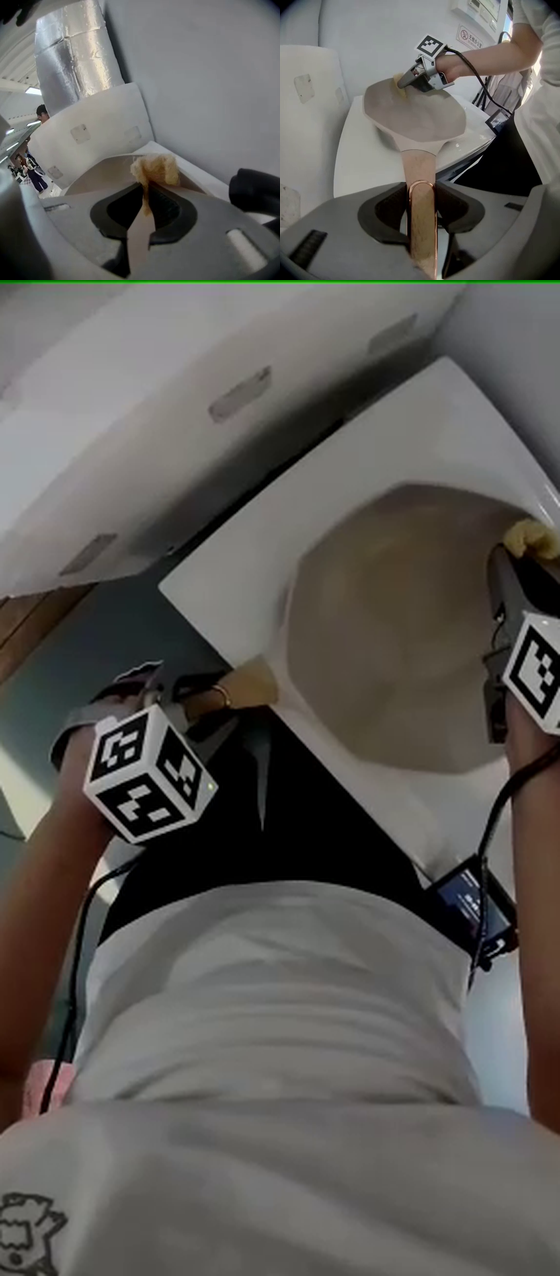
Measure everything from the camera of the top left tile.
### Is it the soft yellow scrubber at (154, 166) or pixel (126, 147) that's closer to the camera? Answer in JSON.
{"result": "soft yellow scrubber at (154, 166)"}

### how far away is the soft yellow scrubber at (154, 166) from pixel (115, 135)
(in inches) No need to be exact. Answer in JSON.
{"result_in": 9}

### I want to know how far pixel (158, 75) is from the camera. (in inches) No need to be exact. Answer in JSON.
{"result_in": 7}

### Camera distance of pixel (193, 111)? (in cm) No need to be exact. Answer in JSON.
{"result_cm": 15}

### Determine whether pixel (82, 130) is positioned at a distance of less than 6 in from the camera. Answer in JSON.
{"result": false}

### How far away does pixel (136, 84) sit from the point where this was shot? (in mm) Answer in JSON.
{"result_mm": 281}

